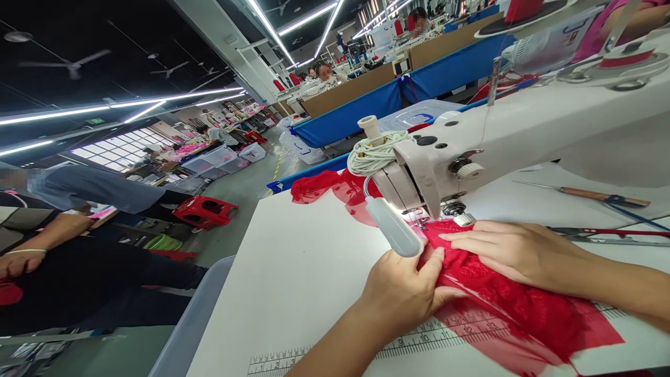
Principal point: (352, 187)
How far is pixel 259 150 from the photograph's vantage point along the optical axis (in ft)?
11.95

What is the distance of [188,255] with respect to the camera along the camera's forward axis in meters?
1.96

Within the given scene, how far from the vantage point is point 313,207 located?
46.1cm

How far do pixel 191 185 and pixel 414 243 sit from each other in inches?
213.04

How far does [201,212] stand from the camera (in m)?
1.93

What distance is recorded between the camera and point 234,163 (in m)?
3.53

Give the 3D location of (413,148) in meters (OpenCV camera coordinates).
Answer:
(0.051, -0.043, 0.140)

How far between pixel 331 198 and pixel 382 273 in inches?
11.33

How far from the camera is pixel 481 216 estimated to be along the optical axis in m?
0.28

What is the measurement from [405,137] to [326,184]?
0.40m

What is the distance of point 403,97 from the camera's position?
5.000 feet

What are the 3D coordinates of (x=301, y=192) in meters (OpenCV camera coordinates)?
(-0.167, 0.023, 0.531)

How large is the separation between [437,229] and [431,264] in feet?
0.27

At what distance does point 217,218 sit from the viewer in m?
2.01

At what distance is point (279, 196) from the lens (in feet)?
1.91

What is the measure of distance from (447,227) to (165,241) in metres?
3.27

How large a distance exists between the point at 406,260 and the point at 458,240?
0.08m

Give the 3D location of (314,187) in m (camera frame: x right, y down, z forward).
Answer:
(-0.124, 0.002, 0.524)
